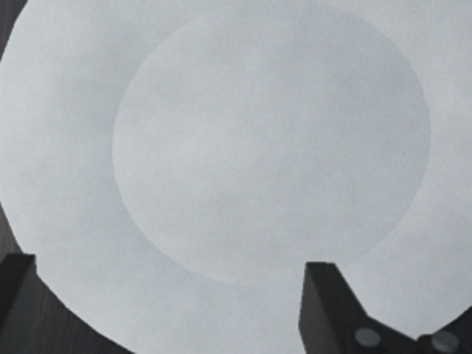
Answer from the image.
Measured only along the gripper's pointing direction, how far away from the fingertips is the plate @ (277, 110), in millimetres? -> 129 mm forward.
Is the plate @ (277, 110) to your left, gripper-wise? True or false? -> False.
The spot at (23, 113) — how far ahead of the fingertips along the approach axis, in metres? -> 0.122 m.
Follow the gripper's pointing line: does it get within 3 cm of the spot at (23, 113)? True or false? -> False.
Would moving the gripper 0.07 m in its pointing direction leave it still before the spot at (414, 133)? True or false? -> True.
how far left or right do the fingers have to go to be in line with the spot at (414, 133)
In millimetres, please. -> Roughly 113 mm right.
